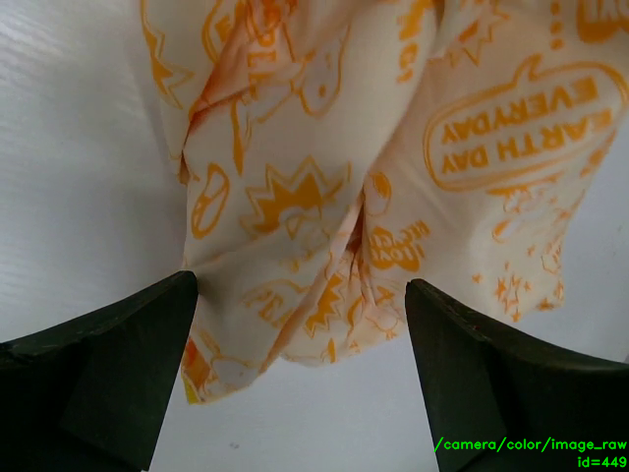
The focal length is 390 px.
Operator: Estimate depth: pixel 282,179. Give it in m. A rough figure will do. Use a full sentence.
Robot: The camera sees pixel 282,179 at a depth of 0.13m.
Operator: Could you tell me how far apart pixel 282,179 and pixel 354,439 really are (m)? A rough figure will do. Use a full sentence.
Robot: The Euclidean distance from pixel 282,179 to pixel 354,439 measures 0.31m.
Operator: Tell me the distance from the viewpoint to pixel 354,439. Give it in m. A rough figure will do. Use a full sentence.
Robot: Looking through the camera, pixel 354,439 is about 0.36m away.
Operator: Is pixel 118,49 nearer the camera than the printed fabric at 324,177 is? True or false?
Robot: False.
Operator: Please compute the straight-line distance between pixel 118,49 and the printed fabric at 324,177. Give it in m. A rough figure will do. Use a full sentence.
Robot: The 3D distance between pixel 118,49 and the printed fabric at 324,177 comes to 0.11m.
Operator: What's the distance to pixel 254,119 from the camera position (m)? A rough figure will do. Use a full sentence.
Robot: Seen from the camera, pixel 254,119 lies at a depth of 0.14m.
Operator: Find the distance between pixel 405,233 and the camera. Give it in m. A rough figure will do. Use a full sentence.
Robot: From where the picture was taken, pixel 405,233 is about 0.20m away.
